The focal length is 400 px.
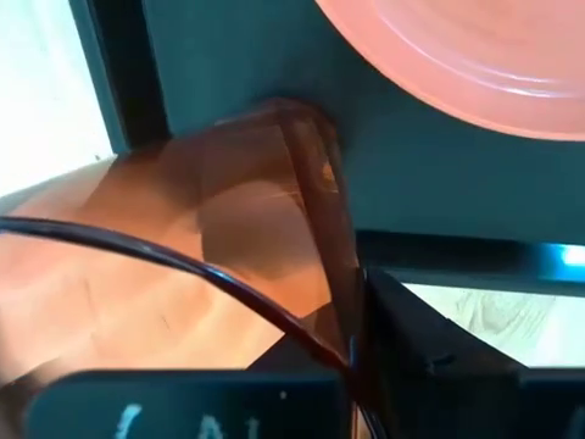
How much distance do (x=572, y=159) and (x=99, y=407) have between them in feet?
0.68

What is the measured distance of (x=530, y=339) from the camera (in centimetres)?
24.0

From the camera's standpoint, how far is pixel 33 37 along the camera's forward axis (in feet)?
0.65

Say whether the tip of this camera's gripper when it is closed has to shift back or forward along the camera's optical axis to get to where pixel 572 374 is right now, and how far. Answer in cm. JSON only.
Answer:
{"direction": "back", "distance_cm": 7.5}

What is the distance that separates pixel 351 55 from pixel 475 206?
98 mm

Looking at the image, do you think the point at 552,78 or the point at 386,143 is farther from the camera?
the point at 386,143

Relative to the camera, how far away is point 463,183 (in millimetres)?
191

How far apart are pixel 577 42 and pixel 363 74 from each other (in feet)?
0.28

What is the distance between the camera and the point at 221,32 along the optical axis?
0.18m

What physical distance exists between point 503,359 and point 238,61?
0.17m

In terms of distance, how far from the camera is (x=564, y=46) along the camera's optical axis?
0.14 metres

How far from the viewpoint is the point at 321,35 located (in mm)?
170

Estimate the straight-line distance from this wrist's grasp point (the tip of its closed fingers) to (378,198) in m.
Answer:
0.11

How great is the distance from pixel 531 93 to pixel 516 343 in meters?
0.17

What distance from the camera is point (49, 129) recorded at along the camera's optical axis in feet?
0.72

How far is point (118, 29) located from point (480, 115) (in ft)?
0.51

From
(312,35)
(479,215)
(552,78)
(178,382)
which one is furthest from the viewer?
(479,215)

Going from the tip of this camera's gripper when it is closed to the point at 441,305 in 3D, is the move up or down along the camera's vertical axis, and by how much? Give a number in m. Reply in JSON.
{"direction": "down", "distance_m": 0.034}

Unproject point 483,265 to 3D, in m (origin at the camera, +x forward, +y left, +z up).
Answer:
(0.197, -0.099, -0.024)

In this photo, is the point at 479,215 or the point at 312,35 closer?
the point at 312,35

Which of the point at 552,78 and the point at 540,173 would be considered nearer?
the point at 552,78

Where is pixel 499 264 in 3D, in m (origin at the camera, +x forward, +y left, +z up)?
(0.197, -0.108, -0.023)

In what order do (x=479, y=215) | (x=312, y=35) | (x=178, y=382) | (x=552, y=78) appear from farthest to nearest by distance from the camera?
(x=479, y=215), (x=312, y=35), (x=552, y=78), (x=178, y=382)

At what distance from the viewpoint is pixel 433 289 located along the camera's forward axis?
238 mm

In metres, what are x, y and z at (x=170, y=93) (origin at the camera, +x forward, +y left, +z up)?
(0.199, 0.060, 0.062)

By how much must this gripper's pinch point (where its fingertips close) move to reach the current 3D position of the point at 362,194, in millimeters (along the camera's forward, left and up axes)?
(98, -18, 33)

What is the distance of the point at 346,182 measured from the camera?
204 mm
